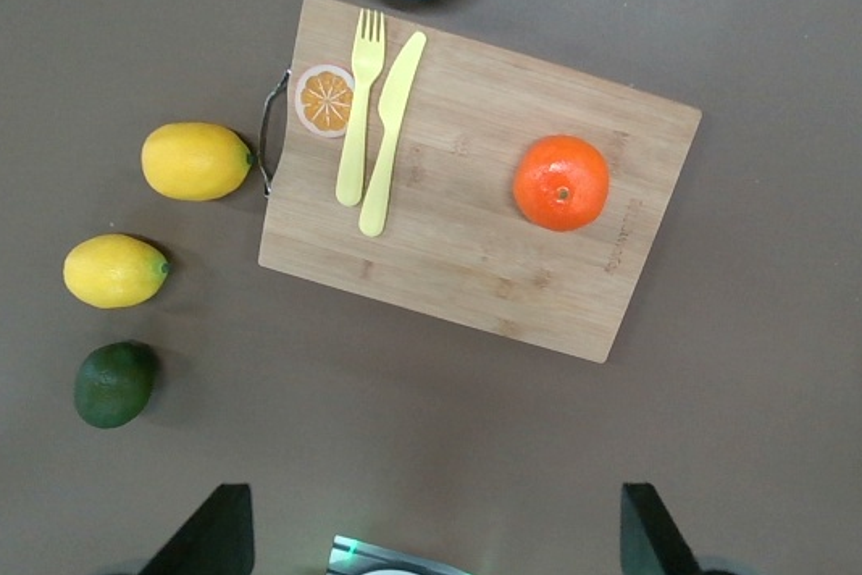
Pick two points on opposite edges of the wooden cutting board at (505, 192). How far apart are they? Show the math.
Physical size ≈ 32.2 cm
Edges: (286, 127), (652, 237)
Size in pixels = √((652 - 286)² + (237 - 127)²) = 382 px
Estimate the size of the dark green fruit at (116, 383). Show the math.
Physical size ≈ 7.7 cm
Edges: (116, 343), (116, 427)
Size in pixels = 427 - 343 = 84 px
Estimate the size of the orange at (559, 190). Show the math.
Physical size ≈ 7.1 cm
Edges: (547, 226), (577, 137)
Size in pixels = √((577 - 547)² + (226 - 137)²) = 94 px
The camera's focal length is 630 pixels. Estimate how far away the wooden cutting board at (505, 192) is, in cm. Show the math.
Distance = focal length × physical size / size in pixels = 630 × 32.2 / 382 = 53.1 cm
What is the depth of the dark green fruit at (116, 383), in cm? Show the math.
Distance = focal length × physical size / size in pixels = 630 × 7.7 / 84 = 57.8 cm
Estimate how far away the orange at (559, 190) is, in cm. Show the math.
Distance = focal length × physical size / size in pixels = 630 × 7.1 / 94 = 47.6 cm
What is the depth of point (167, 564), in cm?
11.5
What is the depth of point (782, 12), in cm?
48.4
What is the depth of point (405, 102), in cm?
50.6
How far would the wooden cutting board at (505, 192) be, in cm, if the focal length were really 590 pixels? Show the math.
Distance = focal length × physical size / size in pixels = 590 × 32.2 / 382 = 49.7 cm
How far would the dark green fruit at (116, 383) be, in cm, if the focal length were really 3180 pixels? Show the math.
Distance = focal length × physical size / size in pixels = 3180 × 7.7 / 84 = 291.5 cm
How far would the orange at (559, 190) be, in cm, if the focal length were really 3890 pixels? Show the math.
Distance = focal length × physical size / size in pixels = 3890 × 7.1 / 94 = 293.8 cm
